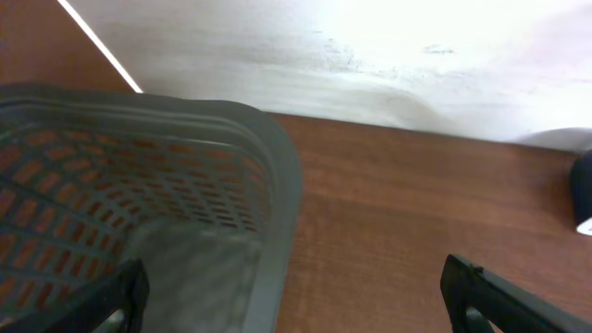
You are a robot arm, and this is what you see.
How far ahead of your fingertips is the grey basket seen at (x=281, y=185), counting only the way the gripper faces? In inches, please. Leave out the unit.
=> 3.8
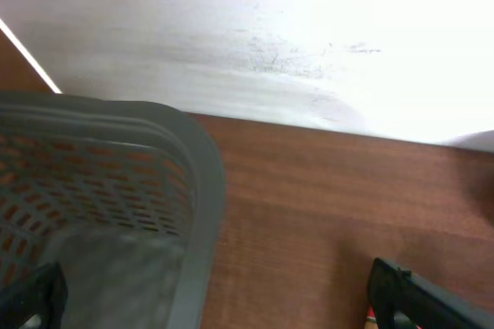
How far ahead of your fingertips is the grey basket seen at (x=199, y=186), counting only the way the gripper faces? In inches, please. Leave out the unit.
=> 3.8
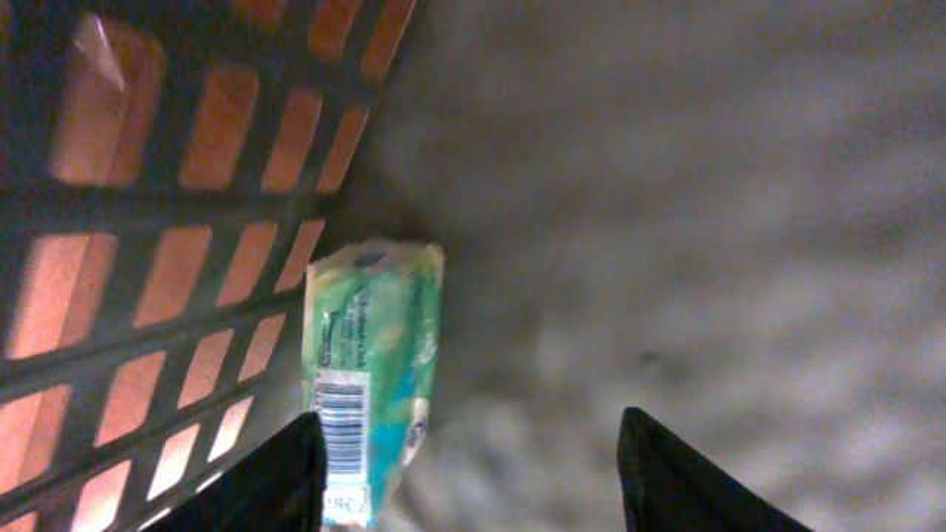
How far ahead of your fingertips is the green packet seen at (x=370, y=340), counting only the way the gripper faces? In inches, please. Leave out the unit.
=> 1.3
